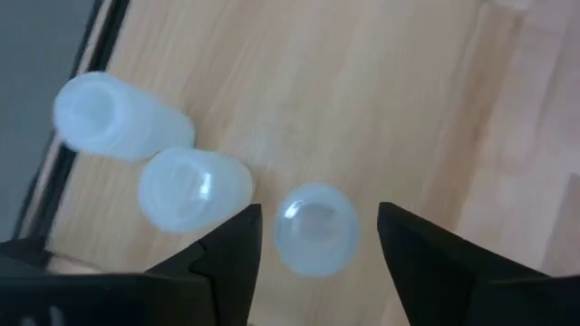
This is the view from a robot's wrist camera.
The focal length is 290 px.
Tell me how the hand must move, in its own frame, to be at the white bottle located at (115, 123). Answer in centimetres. The TCP reaches the white bottle located at (115, 123) after a tool-frame translation of 8 centimetres left, 3 centimetres up and 1 centimetre forward.
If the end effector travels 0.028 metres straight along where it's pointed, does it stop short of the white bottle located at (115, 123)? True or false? False
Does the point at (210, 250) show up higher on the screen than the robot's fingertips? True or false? False.
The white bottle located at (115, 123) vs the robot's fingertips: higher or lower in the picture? In the picture, the white bottle located at (115, 123) appears higher than the robot's fingertips.
